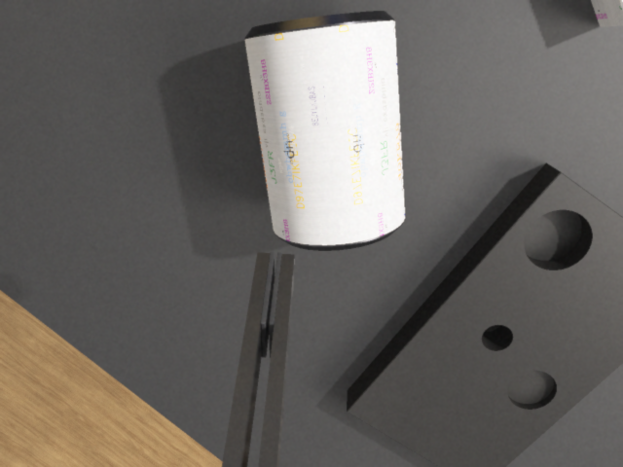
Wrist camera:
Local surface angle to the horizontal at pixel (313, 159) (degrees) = 11
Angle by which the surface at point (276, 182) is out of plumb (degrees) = 41
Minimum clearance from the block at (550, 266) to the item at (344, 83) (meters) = 0.060
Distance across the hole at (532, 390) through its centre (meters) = 0.031
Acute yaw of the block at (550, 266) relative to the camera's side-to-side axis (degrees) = 56
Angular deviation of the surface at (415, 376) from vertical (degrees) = 90
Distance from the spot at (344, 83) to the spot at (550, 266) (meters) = 0.177
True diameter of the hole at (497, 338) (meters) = 0.020
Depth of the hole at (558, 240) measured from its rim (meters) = 0.015
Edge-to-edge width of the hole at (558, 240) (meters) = 0.038
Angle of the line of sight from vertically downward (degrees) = 21
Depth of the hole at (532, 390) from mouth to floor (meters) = 0.006
